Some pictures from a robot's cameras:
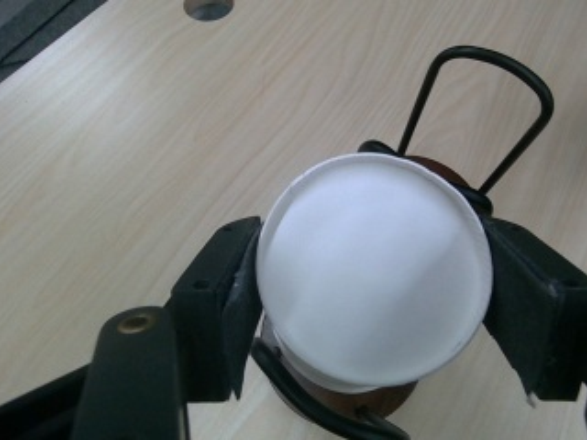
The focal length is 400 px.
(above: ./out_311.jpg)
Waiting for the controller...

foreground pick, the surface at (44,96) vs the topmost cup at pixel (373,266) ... The topmost cup at pixel (373,266)
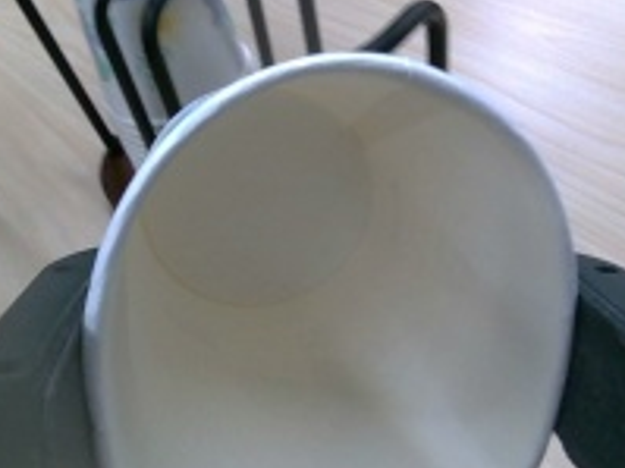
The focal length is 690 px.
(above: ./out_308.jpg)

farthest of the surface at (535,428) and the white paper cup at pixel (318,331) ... The white paper cup at pixel (318,331)
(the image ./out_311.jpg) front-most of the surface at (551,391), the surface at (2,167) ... The surface at (551,391)
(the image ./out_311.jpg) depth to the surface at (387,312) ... 3 inches
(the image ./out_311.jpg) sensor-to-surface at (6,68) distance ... 49 inches
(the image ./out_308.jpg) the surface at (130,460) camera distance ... 3 inches
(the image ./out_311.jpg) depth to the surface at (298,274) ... 3 inches
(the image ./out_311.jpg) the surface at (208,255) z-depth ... 3 inches
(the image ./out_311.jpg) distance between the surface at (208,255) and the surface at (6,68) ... 59 inches
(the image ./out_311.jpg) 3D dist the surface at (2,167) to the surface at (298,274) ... 13 inches
